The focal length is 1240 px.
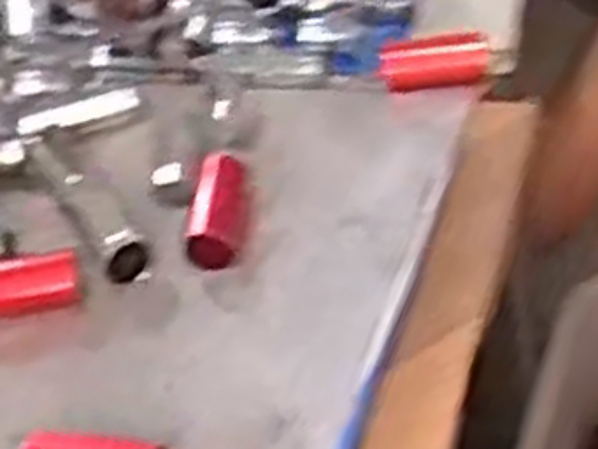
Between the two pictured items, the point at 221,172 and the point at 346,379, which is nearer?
the point at 346,379

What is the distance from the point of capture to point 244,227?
0.67m

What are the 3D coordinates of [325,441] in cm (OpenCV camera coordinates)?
(1.2, 9.9, 57.4)

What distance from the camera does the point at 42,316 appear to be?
662mm

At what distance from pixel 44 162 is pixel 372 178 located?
0.19 metres

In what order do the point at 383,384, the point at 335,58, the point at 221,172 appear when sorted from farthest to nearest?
the point at 335,58
the point at 221,172
the point at 383,384

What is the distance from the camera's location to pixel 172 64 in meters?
0.78

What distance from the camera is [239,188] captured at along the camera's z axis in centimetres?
68.6

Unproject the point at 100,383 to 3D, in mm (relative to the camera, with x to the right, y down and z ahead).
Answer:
(-96, 77, 621)

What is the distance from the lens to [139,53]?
773 mm

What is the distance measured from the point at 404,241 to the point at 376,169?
5.9 cm

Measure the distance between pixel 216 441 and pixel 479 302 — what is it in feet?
0.47

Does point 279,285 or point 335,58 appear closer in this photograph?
point 279,285

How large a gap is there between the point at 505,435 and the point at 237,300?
16.08 inches

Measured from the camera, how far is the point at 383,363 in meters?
0.60

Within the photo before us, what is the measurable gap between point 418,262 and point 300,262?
2.46 inches

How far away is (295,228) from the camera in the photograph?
0.67 metres

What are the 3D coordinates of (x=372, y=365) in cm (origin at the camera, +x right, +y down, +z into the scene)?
(3.5, 6.7, 59.8)

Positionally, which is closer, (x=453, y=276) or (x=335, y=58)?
(x=453, y=276)

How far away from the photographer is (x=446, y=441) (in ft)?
1.83

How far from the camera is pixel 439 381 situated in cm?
58.6

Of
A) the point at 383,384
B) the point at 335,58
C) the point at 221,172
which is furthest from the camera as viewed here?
the point at 335,58

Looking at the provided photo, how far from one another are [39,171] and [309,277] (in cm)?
18.7
